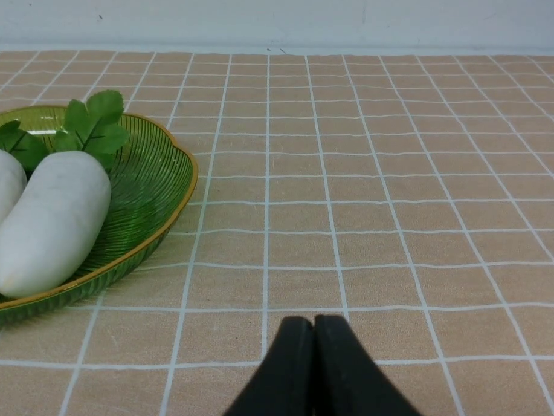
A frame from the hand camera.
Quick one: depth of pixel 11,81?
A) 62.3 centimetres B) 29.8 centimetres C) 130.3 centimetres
A)
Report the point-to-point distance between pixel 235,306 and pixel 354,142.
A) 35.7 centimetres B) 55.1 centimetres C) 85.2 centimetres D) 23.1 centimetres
D)
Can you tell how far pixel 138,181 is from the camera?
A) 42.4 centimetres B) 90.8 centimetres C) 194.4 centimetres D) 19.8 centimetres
A)
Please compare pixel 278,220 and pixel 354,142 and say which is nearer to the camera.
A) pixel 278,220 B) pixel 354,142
A)
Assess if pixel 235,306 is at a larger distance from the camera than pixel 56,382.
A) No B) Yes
B)
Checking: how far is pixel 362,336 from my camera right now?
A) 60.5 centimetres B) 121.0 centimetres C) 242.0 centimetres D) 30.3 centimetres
D)
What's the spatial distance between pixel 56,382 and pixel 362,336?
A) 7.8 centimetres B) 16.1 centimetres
B)
